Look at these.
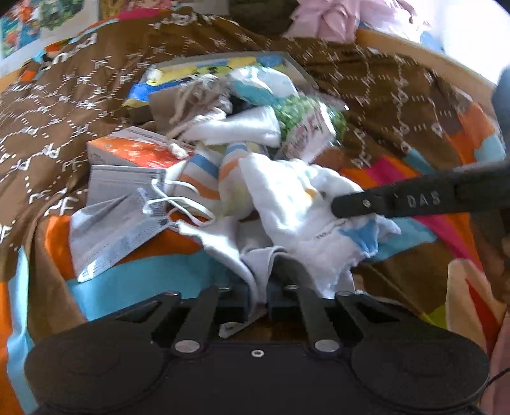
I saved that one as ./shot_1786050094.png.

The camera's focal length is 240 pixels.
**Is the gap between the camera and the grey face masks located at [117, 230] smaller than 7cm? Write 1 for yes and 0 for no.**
0

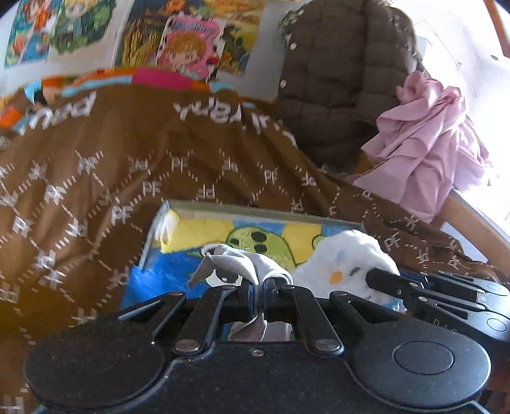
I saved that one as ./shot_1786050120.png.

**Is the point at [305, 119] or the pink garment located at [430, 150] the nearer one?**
The pink garment located at [430, 150] is closer to the camera.

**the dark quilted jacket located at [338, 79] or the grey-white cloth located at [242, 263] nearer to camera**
The grey-white cloth is in front.

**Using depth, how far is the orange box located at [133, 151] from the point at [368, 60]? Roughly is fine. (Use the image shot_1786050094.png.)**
Best guess: 48cm.

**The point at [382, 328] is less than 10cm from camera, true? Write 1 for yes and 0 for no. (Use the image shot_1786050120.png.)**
1

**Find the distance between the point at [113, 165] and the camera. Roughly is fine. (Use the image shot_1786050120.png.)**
Close to 34cm.

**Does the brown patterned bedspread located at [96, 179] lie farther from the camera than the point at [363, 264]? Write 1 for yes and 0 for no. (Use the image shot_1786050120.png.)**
1

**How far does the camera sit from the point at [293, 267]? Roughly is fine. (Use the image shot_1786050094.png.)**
About 14cm from the camera.

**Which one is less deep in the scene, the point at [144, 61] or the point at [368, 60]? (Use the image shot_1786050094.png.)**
The point at [368, 60] is in front.

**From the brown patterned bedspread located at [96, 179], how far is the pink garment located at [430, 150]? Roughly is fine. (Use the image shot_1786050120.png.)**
64cm or so.

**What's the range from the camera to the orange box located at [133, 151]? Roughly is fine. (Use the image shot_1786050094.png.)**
The camera is 21cm from the orange box located at [133, 151].

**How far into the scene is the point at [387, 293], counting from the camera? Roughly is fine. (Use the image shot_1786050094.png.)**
I'd say 17cm.

